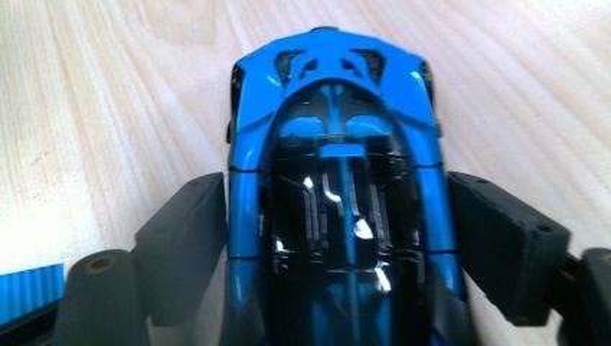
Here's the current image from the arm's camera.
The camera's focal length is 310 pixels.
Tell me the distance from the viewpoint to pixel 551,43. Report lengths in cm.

It's roughly 13.6 cm from the lens.

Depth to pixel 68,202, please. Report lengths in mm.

It's 113 mm away.

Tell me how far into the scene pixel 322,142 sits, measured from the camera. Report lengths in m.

It's about 0.079 m away.

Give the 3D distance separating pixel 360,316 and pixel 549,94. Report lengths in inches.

Roughly 4.9 in.

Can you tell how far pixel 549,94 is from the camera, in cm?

The depth is 12.6 cm.

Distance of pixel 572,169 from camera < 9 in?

yes

